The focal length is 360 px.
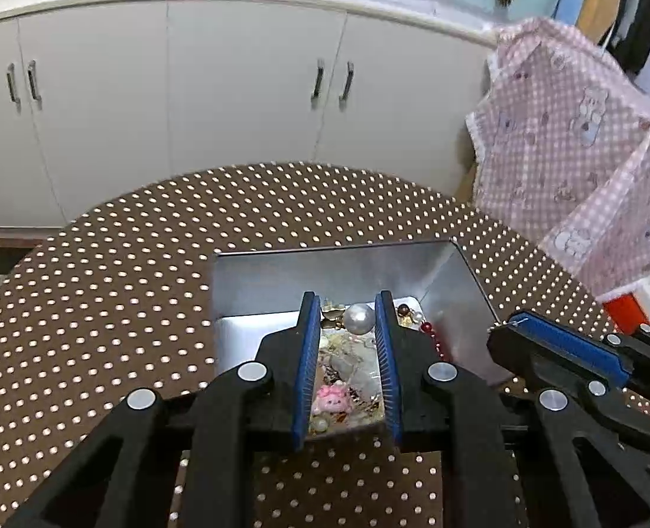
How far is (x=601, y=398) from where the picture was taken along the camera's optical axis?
8.7 centimetres

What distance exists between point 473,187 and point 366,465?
0.961 m

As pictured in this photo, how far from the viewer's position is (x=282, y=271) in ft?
0.632

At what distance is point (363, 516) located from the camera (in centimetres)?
16.3

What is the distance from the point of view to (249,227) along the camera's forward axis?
27.4cm

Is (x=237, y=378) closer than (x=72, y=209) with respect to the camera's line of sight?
Yes

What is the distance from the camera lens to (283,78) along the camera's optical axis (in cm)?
71.8

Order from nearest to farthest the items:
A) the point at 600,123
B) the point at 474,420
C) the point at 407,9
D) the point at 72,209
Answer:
the point at 474,420 < the point at 600,123 < the point at 407,9 < the point at 72,209

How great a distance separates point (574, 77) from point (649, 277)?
2.220 ft

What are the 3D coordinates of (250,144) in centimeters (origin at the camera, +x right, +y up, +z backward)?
(-18.1, 28.2, -83.6)

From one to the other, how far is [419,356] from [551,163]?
31.58 inches

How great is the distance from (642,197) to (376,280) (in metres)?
0.773

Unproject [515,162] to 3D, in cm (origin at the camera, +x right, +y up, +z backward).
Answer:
(47.4, 24.2, -79.9)

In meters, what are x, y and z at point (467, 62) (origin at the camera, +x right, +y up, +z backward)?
(0.348, 0.484, -0.747)

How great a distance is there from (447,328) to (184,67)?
2.359 ft

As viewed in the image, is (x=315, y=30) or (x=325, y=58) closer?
(x=315, y=30)

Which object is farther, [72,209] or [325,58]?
[72,209]

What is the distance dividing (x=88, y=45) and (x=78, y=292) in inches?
25.84

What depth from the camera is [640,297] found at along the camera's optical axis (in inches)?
31.65

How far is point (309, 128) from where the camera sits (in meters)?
0.832

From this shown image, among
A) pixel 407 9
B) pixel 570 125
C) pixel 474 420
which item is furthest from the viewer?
pixel 407 9

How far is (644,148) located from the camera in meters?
0.458

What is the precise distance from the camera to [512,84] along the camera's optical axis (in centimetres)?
75.3
